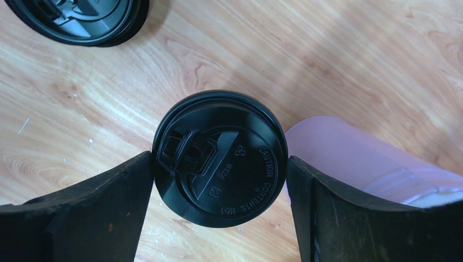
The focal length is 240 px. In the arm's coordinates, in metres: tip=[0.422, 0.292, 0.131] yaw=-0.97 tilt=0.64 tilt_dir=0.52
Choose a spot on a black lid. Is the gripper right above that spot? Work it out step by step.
Black lid: at (220, 149)
Spot straight below the gripper: (219, 158)
Offset right in the image ≈ 0.000 m
Offset up in the image ≈ 0.009 m
Image right, in the arm's axes = (cos(yaw), sin(yaw)) = (cos(-0.97), sin(-0.97)) = (0.565, -0.825)
Image up, in the arm's axes = (-sin(yaw), cos(yaw)) = (0.825, 0.565)
Move = offset right * image right + offset up * image up = 0.000 * (0.565, -0.825) + 0.009 * (0.825, 0.565) = (0.007, 0.005) m
New position = tip + move = (0.422, 0.292) + (0.007, 0.005) = (0.429, 0.297) m
Distance to move = sqrt(0.007^2 + 0.005^2) = 0.009 m
Lined up (within 0.02 m)? 0.009 < 0.02, so yes
